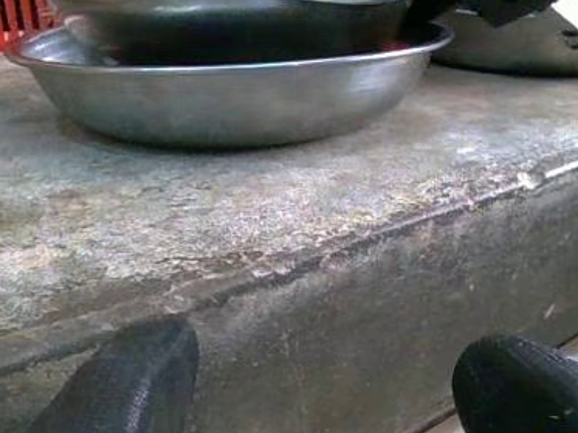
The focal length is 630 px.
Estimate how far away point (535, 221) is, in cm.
19.5
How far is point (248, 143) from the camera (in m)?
0.206
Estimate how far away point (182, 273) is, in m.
0.136
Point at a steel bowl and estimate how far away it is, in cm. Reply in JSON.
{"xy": [307, 98], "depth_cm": 19.6}
